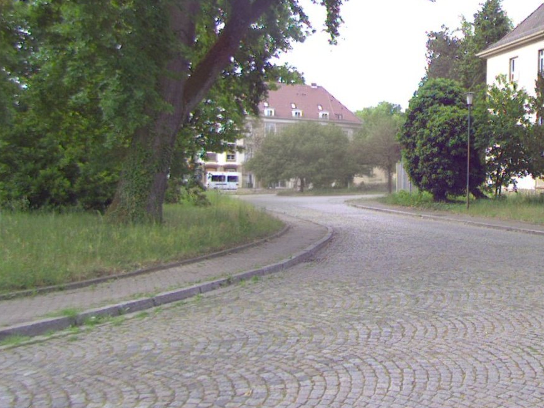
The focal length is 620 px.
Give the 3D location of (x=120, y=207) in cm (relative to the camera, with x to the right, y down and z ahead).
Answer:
(-357, 7, 1602)

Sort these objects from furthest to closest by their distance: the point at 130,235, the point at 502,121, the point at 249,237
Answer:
the point at 502,121
the point at 249,237
the point at 130,235

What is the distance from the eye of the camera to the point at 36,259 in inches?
373

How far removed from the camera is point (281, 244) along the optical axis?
44.9 feet

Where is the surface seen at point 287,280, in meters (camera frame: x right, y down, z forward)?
(0.27, 1.14, 9.85)

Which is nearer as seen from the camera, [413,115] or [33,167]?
[33,167]

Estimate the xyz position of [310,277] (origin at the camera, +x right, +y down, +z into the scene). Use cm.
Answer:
(62, 111, 970)

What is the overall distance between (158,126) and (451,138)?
18.2 m

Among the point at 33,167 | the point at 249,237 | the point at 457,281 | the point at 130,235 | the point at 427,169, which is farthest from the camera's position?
the point at 427,169

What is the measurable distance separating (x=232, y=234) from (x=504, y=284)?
7226 mm

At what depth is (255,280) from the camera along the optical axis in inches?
384

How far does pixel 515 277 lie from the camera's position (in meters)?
8.85

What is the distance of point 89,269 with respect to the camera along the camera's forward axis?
32.1ft

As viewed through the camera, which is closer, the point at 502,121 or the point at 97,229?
the point at 97,229

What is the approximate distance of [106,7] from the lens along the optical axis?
31.1ft

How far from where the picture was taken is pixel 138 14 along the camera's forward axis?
9669 millimetres

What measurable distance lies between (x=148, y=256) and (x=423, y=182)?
937 inches

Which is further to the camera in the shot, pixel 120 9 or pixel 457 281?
pixel 120 9

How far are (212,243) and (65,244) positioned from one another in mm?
3321

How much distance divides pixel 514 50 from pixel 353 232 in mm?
34742

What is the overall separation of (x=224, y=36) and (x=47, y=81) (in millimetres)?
4550

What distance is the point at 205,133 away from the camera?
141 feet

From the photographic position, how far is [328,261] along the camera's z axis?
11770 mm
